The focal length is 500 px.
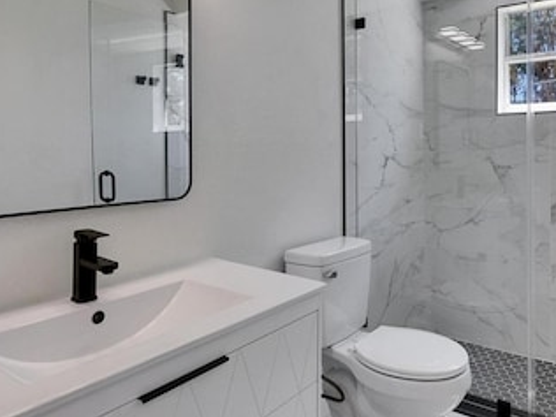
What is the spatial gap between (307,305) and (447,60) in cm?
195

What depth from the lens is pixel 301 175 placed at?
2.20 m

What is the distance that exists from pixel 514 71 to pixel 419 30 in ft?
2.04

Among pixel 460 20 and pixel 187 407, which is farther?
pixel 460 20

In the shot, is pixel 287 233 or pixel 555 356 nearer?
pixel 287 233

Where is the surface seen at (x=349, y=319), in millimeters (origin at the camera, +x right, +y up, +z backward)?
(311, -456, -2152)

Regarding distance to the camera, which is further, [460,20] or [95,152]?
[460,20]

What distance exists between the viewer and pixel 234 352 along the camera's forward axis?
1.25 metres

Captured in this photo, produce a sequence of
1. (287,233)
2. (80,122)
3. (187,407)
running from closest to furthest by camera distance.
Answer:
1. (187,407)
2. (80,122)
3. (287,233)

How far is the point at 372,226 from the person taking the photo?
8.66 feet

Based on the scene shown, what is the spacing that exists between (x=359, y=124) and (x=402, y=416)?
1358 millimetres

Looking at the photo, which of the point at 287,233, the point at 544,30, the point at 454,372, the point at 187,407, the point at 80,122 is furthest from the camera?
the point at 544,30

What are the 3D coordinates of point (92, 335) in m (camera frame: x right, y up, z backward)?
(-0.47, -0.32, -1.40)

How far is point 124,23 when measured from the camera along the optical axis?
152cm

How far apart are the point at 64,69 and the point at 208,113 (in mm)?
512

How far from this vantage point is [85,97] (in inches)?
57.4

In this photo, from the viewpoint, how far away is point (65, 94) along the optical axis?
1.42 metres

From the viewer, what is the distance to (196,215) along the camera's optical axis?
1774 mm

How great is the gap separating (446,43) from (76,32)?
2110 millimetres

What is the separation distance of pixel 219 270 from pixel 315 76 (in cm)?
103

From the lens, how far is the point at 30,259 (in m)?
1.39

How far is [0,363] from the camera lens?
115 centimetres

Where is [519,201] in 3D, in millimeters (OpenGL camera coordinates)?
(1349, 40, -2653)
